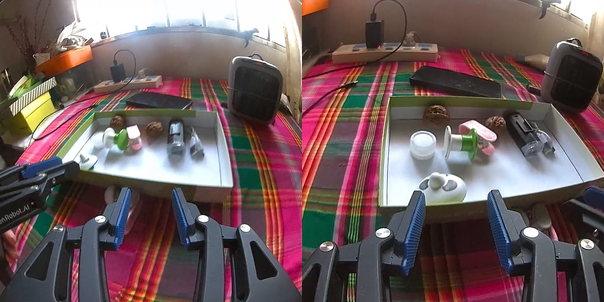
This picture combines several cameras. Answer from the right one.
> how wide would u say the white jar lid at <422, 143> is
2.7 centimetres wide.
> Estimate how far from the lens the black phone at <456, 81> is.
33.0 centimetres, roughly.
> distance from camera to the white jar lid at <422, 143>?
Approximately 19.5 centimetres.
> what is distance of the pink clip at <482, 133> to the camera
21.1 centimetres from the camera.
